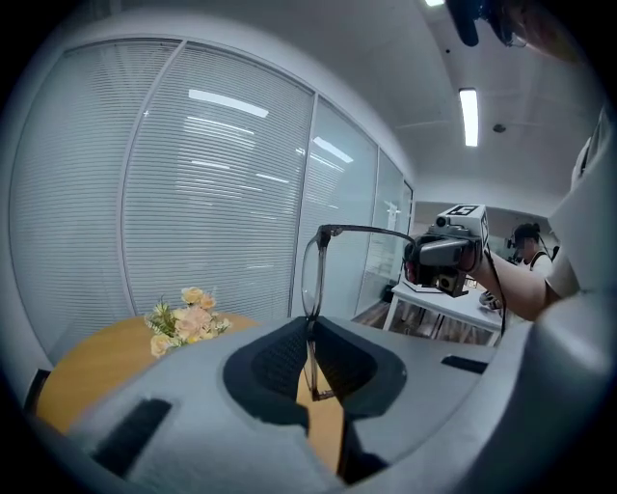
**Question:** What's the camera depth reading for the spot at pixel [209, 163]?
a: 1 foot b: 2 feet
**Answer:** b

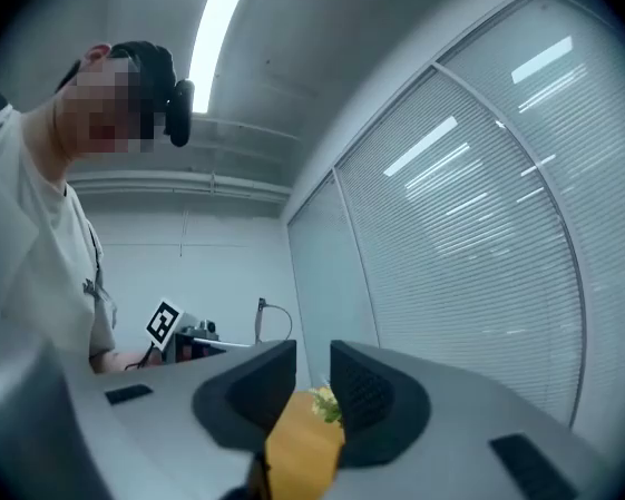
**Question:** What's the camera depth reading for the spot at pixel [257, 104]?
a: 3 feet b: 1 foot c: 6 feet
**Answer:** c

